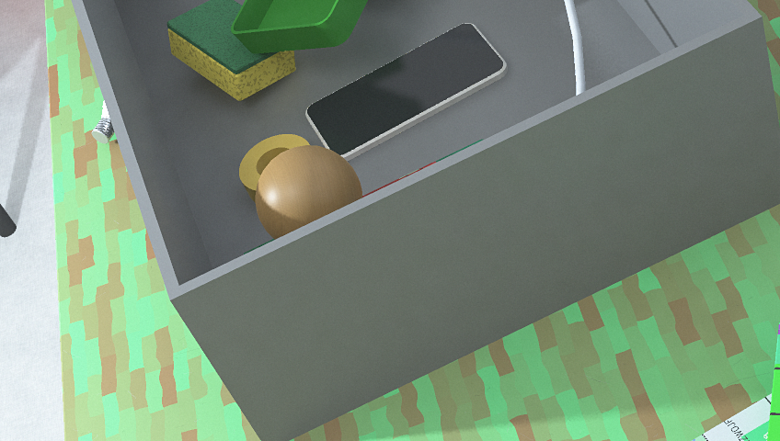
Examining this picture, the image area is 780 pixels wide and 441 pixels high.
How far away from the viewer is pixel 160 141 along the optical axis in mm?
1233

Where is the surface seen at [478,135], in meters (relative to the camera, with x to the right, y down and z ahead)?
(0.069, -0.066, 1.174)

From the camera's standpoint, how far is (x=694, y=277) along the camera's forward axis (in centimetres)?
102.7

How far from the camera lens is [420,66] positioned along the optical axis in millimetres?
1234

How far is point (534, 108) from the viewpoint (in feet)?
3.85

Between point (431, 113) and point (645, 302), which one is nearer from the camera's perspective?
point (645, 302)

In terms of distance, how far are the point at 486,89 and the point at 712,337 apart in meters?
0.31

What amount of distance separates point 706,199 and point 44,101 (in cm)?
166.9

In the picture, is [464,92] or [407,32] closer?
[464,92]

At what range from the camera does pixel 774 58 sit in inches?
44.84

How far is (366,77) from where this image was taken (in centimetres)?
124.5

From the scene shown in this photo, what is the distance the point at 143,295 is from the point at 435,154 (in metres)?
0.25

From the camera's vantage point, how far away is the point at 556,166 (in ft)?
3.12

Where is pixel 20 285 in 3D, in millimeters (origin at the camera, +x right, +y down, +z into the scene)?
(-538, 94, 2209)

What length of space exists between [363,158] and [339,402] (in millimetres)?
240

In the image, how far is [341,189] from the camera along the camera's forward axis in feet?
3.25

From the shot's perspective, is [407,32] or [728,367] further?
[407,32]

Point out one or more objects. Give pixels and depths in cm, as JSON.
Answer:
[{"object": "phone", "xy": [406, 91], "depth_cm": 122.0}, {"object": "ball", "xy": [303, 188], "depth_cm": 98.4}]
